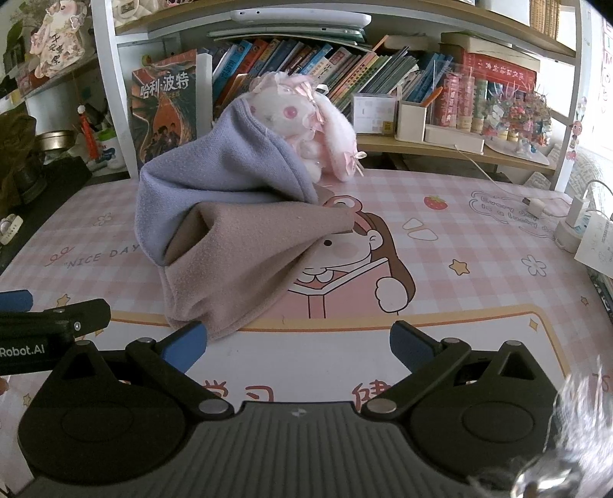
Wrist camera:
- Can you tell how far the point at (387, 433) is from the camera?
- Roughly 0.047 meters
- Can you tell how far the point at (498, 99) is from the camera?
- Roughly 0.397 meters
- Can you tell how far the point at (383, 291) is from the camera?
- Roughly 0.268 meters
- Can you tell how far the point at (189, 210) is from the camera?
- Roughly 0.231 meters
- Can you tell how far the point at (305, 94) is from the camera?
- Roughly 0.363 meters
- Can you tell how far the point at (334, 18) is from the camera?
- Roughly 0.310 meters
